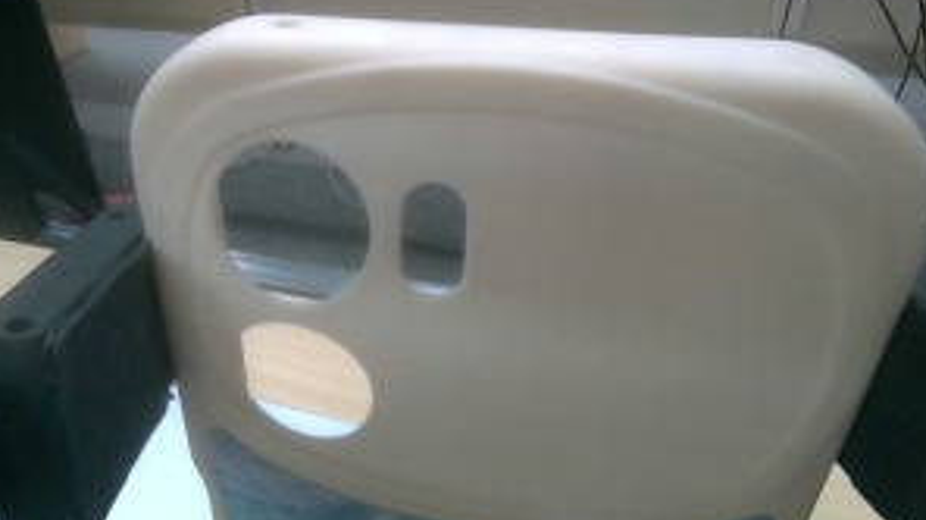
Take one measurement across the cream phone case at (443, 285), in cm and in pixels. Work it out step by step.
Actual span ~ 8.1 cm
Endpoints: (161, 285), (911, 285)
Apparent span = 911 - 161 = 750 px
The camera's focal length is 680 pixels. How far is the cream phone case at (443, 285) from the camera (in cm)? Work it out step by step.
Distance = focal length * actual span / apparent span = 680 * 8.1 / 750 = 7.3 cm
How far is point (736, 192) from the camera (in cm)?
6.4
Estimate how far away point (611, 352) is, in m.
0.073
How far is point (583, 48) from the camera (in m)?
0.064
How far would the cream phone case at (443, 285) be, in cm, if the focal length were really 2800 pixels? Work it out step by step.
Distance = focal length * actual span / apparent span = 2800 * 8.1 / 750 = 30.2 cm
